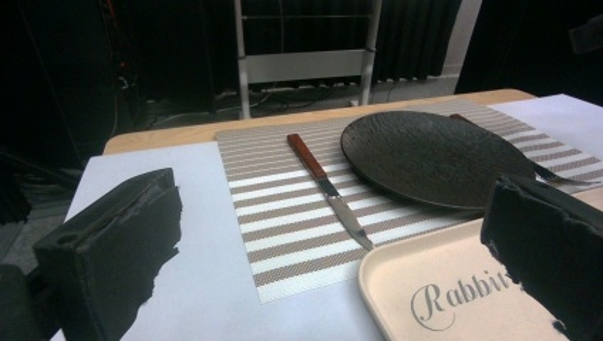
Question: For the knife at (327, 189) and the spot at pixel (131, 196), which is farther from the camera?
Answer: The knife at (327, 189)

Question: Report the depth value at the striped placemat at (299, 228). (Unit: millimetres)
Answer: 274 mm

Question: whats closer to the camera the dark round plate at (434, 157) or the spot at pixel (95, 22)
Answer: The dark round plate at (434, 157)

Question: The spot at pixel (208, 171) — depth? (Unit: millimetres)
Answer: 343 mm

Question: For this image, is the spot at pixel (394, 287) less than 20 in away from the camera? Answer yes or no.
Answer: Yes

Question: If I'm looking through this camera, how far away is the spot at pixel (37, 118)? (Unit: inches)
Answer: 42.9 in

